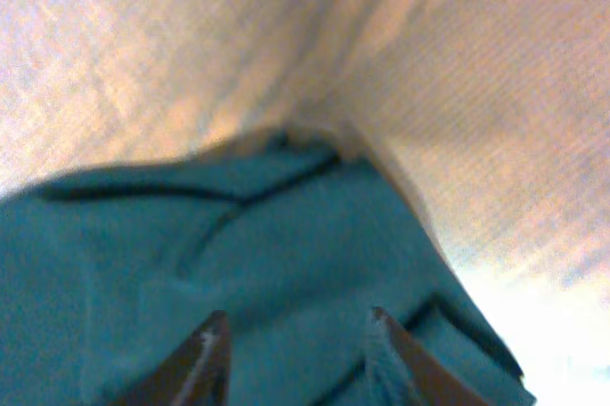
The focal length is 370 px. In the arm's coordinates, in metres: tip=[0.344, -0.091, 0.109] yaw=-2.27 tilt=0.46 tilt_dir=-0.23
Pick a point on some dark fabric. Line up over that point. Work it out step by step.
Dark fabric: pixel (274, 237)
Going straight down, the gripper lands at: (342, 259)
Offset right in the image ≈ -0.040 m
Offset up in the image ≈ 0.011 m
Image right, in the arm's axes = (cos(yaw), sin(yaw)) = (cos(-2.27), sin(-2.27)) = (-0.644, -0.765)
Image up, in the arm's axes = (-sin(yaw), cos(yaw)) = (0.765, -0.644)
Move = offset right · image right + offset up · image up = -0.040 · (-0.644, -0.765) + 0.011 · (0.765, -0.644) = (0.034, 0.024) m
Target = tip + move = (0.344, -0.091) + (0.034, 0.024) = (0.378, -0.067) m
Distance to move = √(0.034² + 0.024²) = 0.042 m
Lined up already (within 0.02 m)? 0.042 ≥ 0.02, so no
